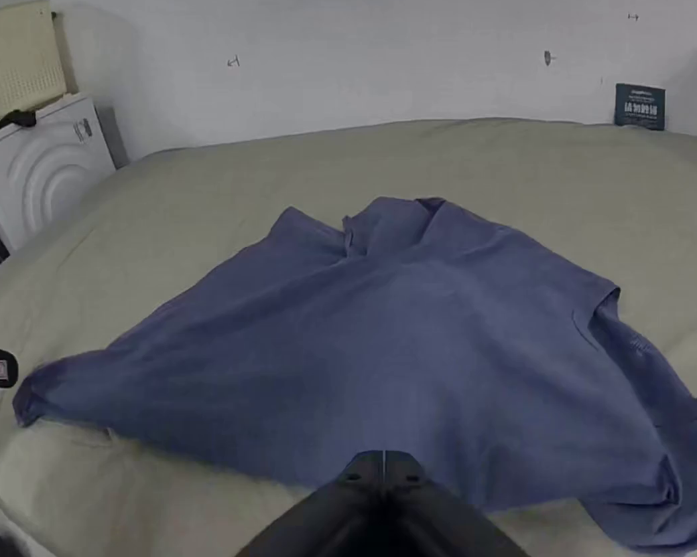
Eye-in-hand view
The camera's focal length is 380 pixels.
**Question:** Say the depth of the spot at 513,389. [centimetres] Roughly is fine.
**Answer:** Around 25 cm.

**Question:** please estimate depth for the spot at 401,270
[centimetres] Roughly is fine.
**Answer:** 40 cm.

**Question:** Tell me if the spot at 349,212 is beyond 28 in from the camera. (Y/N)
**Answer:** N

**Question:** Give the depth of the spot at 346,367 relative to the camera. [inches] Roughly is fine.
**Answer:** That's 12 in.

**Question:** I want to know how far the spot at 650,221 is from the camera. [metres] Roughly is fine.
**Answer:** It's roughly 0.40 m from the lens.

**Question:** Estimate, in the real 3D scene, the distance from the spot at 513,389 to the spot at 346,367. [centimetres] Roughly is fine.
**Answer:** Just about 13 cm.

